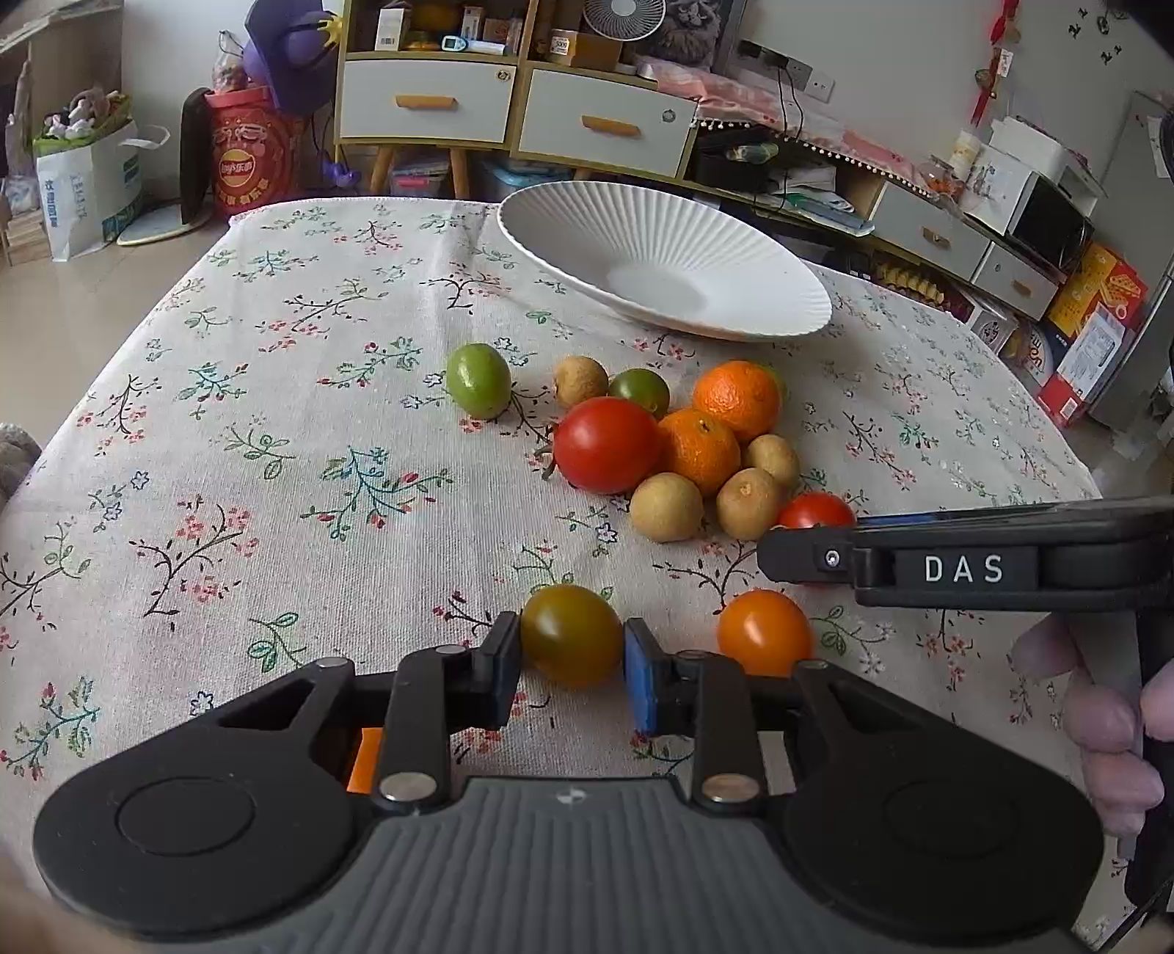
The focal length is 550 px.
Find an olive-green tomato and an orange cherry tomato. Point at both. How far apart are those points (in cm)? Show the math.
Olive-green tomato: pixel (570, 632), depth ≈ 14.0 cm
Orange cherry tomato: pixel (764, 630), depth ≈ 15.8 cm
Difference across the image ≈ 6.0 cm
Depth difference = 15.8 - 14.0 = 1.8 cm
Distance = √(difference across the image² + depth difference²) = √(6.0² + 1.8²) = 6.3 cm
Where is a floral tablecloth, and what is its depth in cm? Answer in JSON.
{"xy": [219, 455], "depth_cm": 18.3}
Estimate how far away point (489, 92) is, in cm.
86.1
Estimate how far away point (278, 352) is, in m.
0.232
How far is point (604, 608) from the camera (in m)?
0.146
